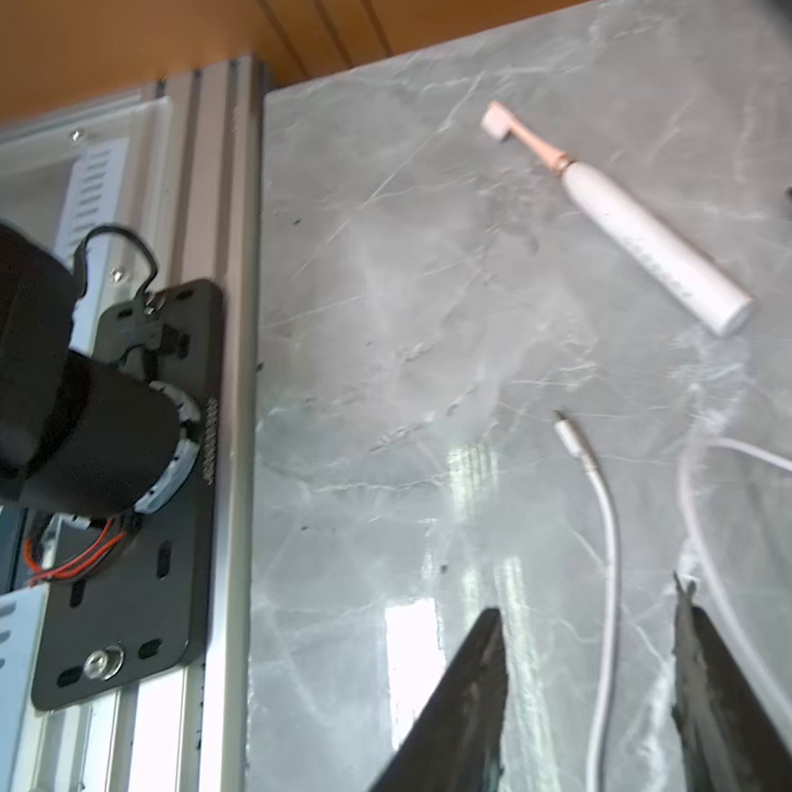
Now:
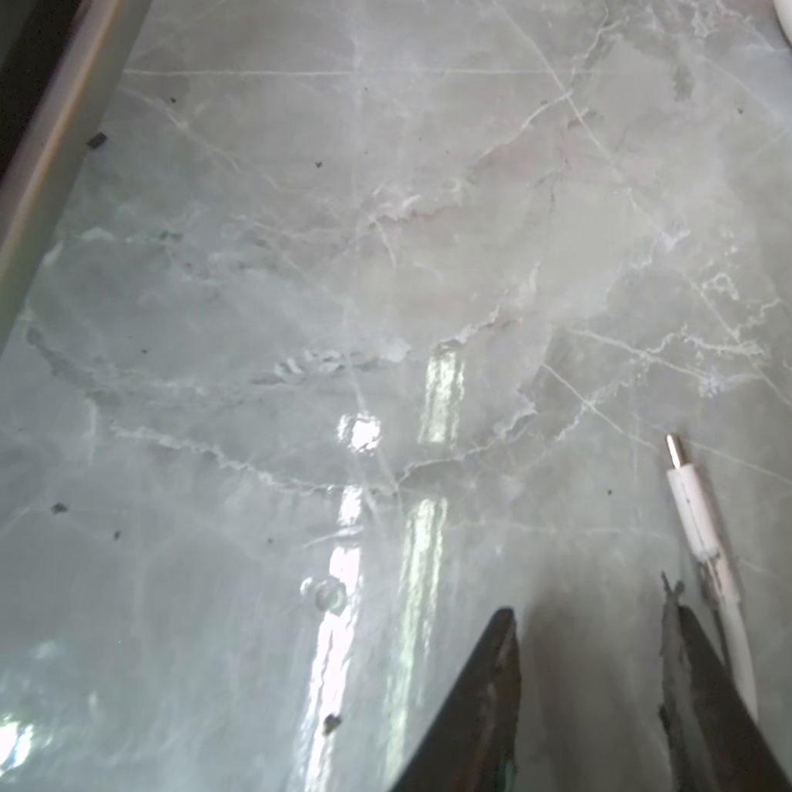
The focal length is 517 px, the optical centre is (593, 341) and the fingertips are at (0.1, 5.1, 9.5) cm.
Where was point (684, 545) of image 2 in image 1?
[569, 454]
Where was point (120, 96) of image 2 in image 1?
[262, 341]
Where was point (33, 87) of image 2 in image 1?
[219, 351]
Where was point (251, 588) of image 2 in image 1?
[394, 531]
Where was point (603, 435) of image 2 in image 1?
[529, 422]
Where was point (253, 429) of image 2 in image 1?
[376, 470]
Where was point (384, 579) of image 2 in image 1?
[451, 510]
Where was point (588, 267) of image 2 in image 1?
[507, 351]
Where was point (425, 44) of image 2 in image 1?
[403, 266]
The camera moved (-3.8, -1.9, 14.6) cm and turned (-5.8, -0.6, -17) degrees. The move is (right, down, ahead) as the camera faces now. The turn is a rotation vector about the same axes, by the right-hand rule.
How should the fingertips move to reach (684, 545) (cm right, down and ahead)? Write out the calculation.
Same point in image 1: (569, 454)
Lens distortion: small
With the camera's turn undone = (569, 454) rotated by (5.8, 0.6, 17) degrees = (551, 390)
Disparity in y = 390 - 545 = -155 px
Pixels from centre = 390 - 341 = 49 px
Depth = (focal length · move down - pixels from centre · move ahead) / disparity = (517 · (-1.9) - 49 · 14.6) / (-155) = (-982.3 - 715.4) / (-155) = -1697.7 / (-155) = 11.0 cm
Right of the camera ≈ 1.9 cm
Down from the camera ≈ 4.1 cm
Offset = (right, down, depth) - fingertips = (1.9, 4.1, 11.0) - (0.1, 5.1, 9.5) = (1.8, -1.0, 1.5) cm
Between the fingers? no
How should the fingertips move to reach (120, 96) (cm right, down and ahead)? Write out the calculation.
Same point in image 1: (262, 341)
Lens distortion: small
With the camera's turn undone = (262, 341) rotated by (5.8, 0.6, 17) degrees = (287, 192)
Disparity in x = 287 - 120 = 167 px
Pixels from centre = 287 - 593 = -306 px
Depth = (focal length · move right - pixels from centre · move ahead) / disparity = (517 · (-3.8) - (-306) · 14.6) / 167 = (-1964.6 - (-4467.6)) / 167 = 2503 / 167 = 15.0 cm
Right of the camera ≈ -13.8 cm
Down from the camera ≈ -6.6 cm
Offset = (right, down, depth) - fingertips = (-13.8, -6.6, 15.0) - (0.1, 5.1, 9.5) = (-13.9, -11.7, 5.5) cm
Between the fingers? no
